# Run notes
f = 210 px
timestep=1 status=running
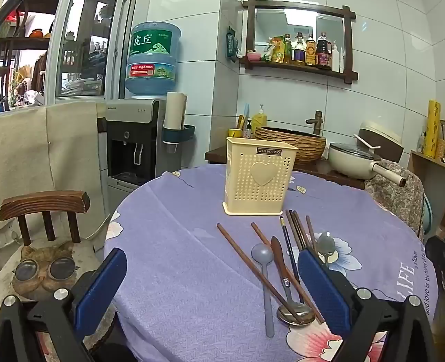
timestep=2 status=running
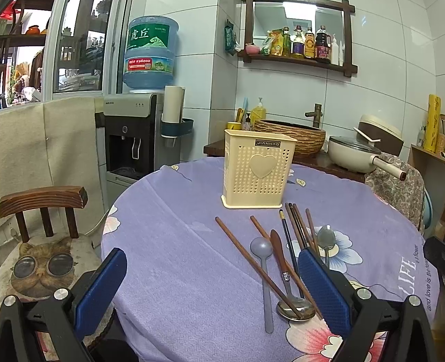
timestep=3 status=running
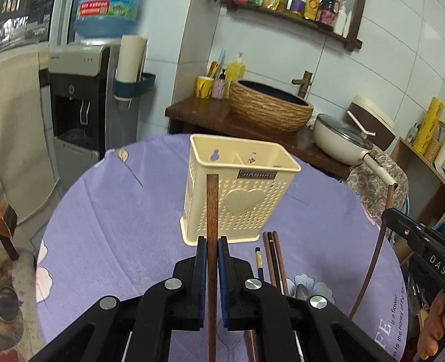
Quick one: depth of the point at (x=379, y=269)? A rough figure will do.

The z-distance from the camera to the point at (x=379, y=269) is 34 centimetres.

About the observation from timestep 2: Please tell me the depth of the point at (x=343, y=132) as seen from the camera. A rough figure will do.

The distance between the camera and the point at (x=343, y=132) comes out to 118 centimetres.

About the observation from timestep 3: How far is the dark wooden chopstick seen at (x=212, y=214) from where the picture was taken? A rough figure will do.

From where the picture was taken, the dark wooden chopstick seen at (x=212, y=214) is about 11 centimetres away.

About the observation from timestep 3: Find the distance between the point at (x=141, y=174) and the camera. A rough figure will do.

The point at (x=141, y=174) appears at a camera distance of 42 centimetres.

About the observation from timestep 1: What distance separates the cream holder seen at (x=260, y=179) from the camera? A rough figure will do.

From where the picture was taken, the cream holder seen at (x=260, y=179) is about 43 centimetres away.

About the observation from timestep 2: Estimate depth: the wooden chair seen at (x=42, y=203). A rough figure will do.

The estimated depth of the wooden chair seen at (x=42, y=203) from the camera is 37 centimetres.

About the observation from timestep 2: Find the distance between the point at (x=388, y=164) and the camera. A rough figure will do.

The point at (x=388, y=164) has a depth from the camera of 67 centimetres.

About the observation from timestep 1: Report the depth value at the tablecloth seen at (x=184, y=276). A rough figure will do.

From the lens, the tablecloth seen at (x=184, y=276) is about 26 centimetres away.

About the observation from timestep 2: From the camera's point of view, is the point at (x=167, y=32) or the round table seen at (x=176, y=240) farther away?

Comparing the round table seen at (x=176, y=240) with the point at (x=167, y=32), the object at greater depth is the point at (x=167, y=32).

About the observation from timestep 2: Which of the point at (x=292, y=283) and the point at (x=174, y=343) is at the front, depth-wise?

Looking at the point at (x=292, y=283) and the point at (x=174, y=343), what sits nearer the lens is the point at (x=174, y=343).

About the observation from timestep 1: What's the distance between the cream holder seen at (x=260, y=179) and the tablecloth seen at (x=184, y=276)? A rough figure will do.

A straight line from the cream holder seen at (x=260, y=179) to the tablecloth seen at (x=184, y=276) would be 25 centimetres long.

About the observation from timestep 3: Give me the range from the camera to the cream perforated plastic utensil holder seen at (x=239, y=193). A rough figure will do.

The cream perforated plastic utensil holder seen at (x=239, y=193) lies at roughly 27 centimetres from the camera.

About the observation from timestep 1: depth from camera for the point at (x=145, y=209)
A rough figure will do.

The camera sees the point at (x=145, y=209) at a depth of 42 centimetres.

